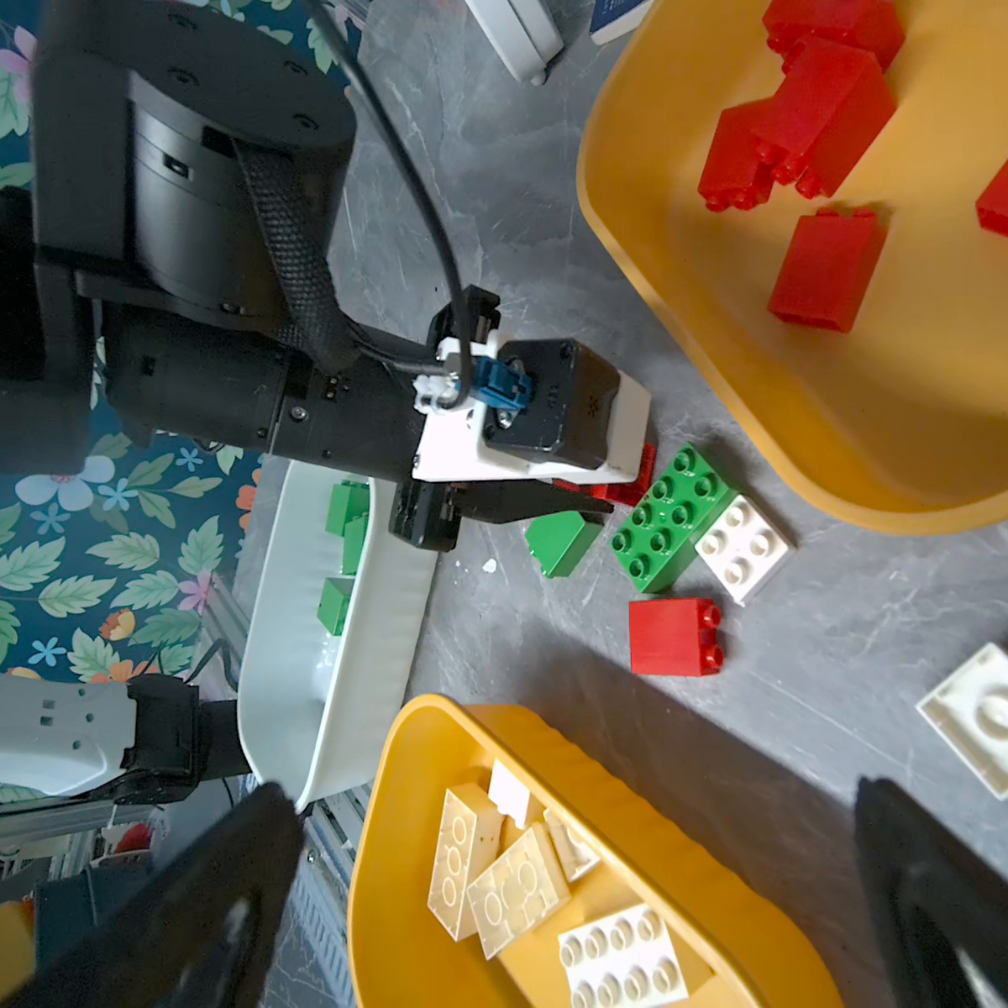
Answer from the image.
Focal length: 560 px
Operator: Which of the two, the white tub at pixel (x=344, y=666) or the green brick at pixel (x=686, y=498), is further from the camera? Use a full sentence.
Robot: Looking at the white tub at pixel (x=344, y=666) and the green brick at pixel (x=686, y=498), the one further back is the white tub.
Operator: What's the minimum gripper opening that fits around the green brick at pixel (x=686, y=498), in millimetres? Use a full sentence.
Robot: The real-world width of the green brick at pixel (x=686, y=498) is close to 31 millimetres.
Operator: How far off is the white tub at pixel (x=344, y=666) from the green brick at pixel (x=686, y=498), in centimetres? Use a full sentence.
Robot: The green brick at pixel (x=686, y=498) and the white tub at pixel (x=344, y=666) sit about 24.6 centimetres from each other.
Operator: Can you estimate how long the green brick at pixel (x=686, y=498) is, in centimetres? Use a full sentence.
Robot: Measured end to end, the green brick at pixel (x=686, y=498) is approximately 6.2 centimetres.
